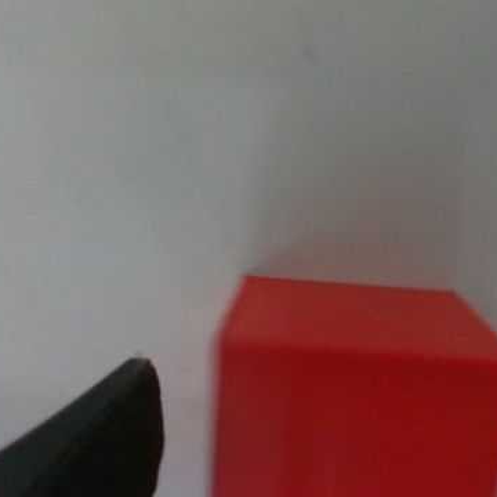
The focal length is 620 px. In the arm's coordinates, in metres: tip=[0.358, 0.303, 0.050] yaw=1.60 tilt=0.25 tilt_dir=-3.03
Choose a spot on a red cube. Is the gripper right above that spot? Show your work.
Red cube: at (365, 387)
Going straight down, the gripper lands at: (348, 413)
Error right in the picture ≈ 0.003 m
Error up in the picture ≈ 0.006 m
Picture right, in the arm's axes = (cos(yaw), sin(yaw)) = (cos(1.60), sin(1.60)) = (-0.029, 1.000)
Picture up, in the arm's axes = (-sin(yaw), cos(yaw)) = (-1.000, -0.029)
Move = error right · picture right + error up · picture up = 0.003 · (-0.029, 1.000) + 0.006 · (-1.000, -0.029) = (-0.006, 0.003) m
Target = tip + move = (0.358, 0.303) + (-0.006, 0.003) = (0.352, 0.306) m
Length of the move = √((-0.006)² + 0.003²) = 0.007 m
Lined up (within 0.02 m)? 0.007 < 0.02, so yes
